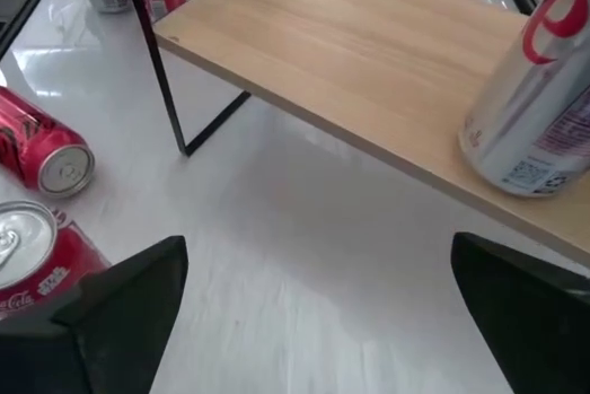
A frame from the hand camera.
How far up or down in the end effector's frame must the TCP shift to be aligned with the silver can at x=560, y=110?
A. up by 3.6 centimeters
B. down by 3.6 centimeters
A. up by 3.6 centimeters
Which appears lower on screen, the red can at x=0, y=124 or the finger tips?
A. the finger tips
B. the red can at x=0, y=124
A. the finger tips
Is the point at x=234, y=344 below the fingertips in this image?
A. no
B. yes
B. yes
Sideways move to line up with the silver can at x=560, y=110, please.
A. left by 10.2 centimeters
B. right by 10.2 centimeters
B. right by 10.2 centimeters
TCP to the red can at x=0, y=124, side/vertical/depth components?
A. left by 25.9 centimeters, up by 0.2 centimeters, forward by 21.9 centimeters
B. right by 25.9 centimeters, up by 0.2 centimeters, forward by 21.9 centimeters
A. left by 25.9 centimeters, up by 0.2 centimeters, forward by 21.9 centimeters
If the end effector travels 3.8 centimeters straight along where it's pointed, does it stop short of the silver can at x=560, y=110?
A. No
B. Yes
B. Yes
